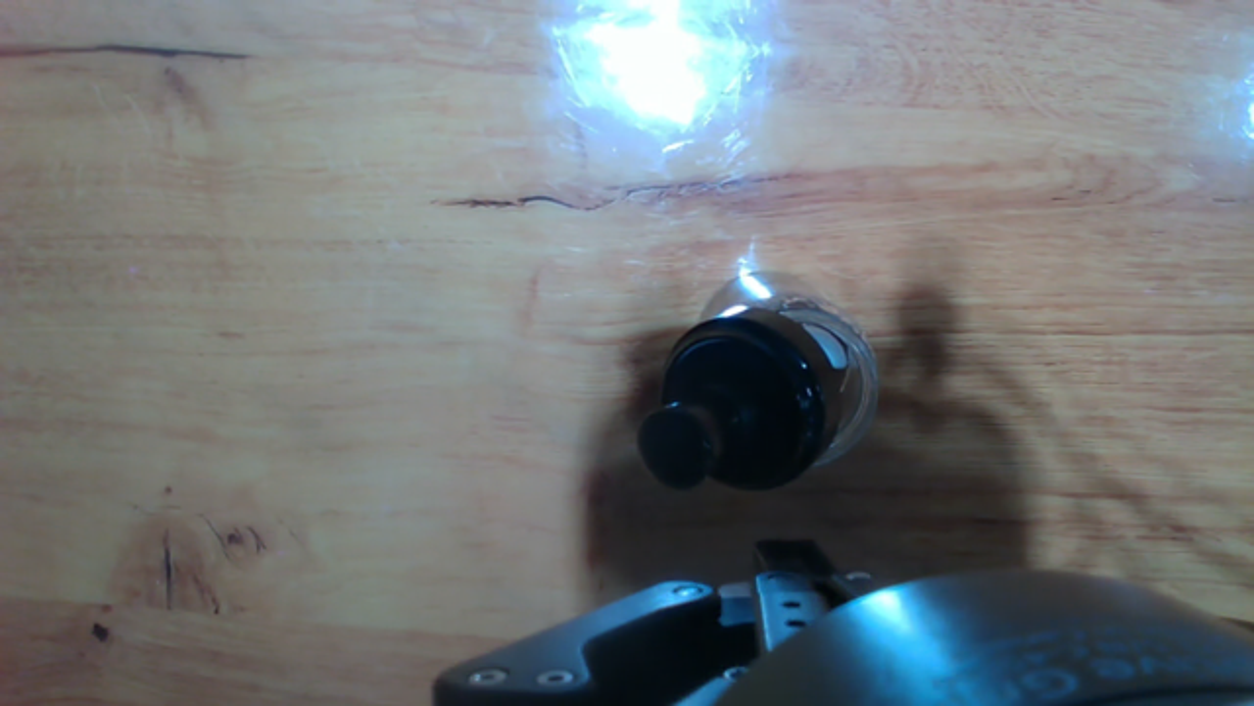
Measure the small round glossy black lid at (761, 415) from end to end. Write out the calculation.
Physical size ~ 6.1 cm
Edge pixels: (664, 375), (827, 442)
Apparent size = sqrt((827 - 664)**2 + (442 - 375)**2) = 176 px
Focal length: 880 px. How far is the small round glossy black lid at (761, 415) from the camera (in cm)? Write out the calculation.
Depth = focal length * physical size / apparent size = 880 * 6.1 / 176 = 30.5 cm
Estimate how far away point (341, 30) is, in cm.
39.7
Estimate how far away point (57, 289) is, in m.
0.42
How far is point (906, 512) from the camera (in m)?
0.44
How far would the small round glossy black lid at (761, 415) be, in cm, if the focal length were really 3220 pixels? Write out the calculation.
Depth = focal length * physical size / apparent size = 3220 * 6.1 / 176 = 111.6 cm
